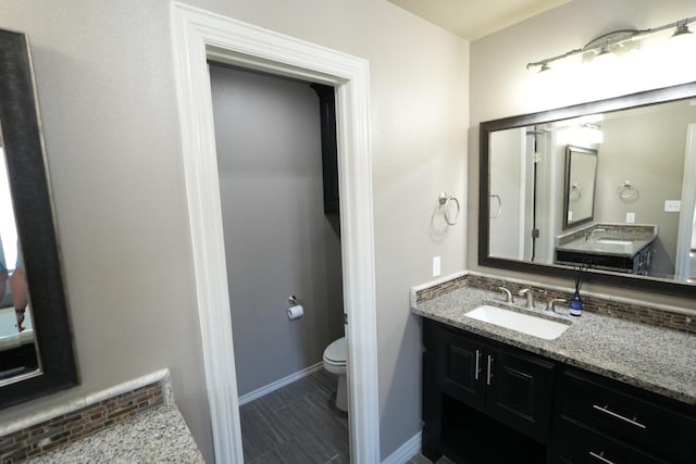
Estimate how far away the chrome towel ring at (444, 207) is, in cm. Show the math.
Opposite edges: (441, 193), (454, 225)
Real span ≈ 22.5 cm
Span in pixels = √((454 - 441)² + (225 - 193)²) = 35 px
Focal length ≈ 320 px
Depth = focal length · real span / span in pixels = 320 · 22.5 / 35 = 205.7 cm
